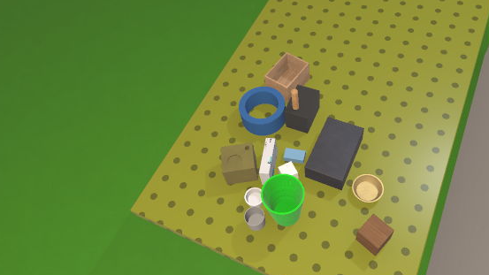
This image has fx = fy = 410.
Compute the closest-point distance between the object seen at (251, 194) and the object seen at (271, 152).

17mm

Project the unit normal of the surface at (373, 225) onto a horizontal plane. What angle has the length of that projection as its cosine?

90 deg

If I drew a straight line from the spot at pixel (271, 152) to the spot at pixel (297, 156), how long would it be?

67mm

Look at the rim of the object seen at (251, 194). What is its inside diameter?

35mm

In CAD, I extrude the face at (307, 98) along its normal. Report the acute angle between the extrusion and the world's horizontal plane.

90 deg

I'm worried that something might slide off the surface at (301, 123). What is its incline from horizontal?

90 deg

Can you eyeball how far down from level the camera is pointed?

57 deg

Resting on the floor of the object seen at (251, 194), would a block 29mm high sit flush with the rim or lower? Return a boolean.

false

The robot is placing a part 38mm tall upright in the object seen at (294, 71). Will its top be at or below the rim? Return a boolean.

true

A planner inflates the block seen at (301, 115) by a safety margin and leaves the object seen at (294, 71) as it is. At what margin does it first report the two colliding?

16mm

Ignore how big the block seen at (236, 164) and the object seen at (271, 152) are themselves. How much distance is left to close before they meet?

10mm

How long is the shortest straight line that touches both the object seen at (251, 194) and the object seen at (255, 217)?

9mm

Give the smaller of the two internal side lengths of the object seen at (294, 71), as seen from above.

60mm

